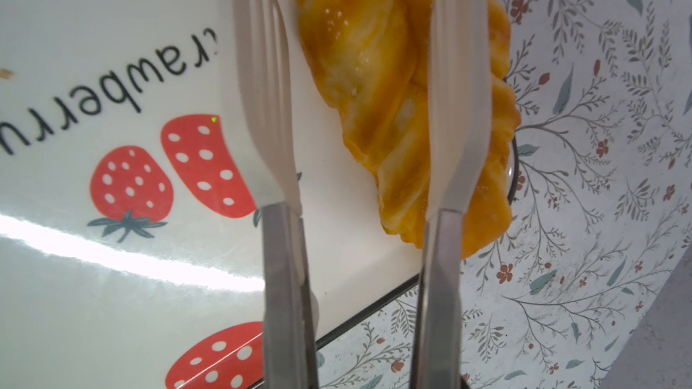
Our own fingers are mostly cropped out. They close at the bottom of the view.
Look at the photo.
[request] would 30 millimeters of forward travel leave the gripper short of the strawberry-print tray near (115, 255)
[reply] yep
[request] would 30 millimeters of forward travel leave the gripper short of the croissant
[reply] yep
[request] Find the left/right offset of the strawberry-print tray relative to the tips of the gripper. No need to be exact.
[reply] 121 millimeters to the left
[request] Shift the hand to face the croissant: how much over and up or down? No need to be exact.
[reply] 1 millimeter to the right / 105 millimeters up
